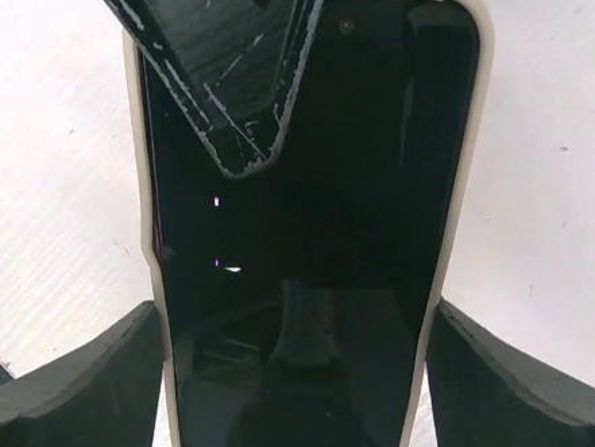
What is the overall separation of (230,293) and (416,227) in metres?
0.050

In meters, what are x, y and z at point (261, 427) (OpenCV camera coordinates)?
(-0.011, 0.061, 0.153)

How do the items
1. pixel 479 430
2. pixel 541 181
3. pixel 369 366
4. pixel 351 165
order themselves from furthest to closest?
pixel 541 181
pixel 369 366
pixel 351 165
pixel 479 430

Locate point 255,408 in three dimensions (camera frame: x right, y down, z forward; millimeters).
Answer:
(-12, 54, 150)

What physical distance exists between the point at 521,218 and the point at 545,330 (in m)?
0.053

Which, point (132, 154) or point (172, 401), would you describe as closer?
point (172, 401)

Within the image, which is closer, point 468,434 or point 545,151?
point 468,434

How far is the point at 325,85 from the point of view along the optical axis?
0.374 feet

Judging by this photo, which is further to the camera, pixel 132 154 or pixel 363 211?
pixel 132 154

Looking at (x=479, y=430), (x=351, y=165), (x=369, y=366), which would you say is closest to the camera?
(x=479, y=430)

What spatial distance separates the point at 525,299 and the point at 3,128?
25.9 centimetres

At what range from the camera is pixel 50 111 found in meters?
0.254

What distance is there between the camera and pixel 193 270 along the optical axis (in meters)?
0.132

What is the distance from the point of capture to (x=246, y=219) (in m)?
0.127

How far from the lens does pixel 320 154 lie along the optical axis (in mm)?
120

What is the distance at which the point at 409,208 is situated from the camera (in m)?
0.126

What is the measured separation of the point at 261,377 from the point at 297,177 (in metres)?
0.060

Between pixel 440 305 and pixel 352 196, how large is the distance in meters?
0.039

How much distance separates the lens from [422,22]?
0.359 ft

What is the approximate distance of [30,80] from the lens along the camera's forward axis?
0.256 m

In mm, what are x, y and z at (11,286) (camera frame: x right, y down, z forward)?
(-135, 30, 247)

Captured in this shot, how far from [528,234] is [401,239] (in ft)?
0.459

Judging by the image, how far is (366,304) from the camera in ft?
0.447
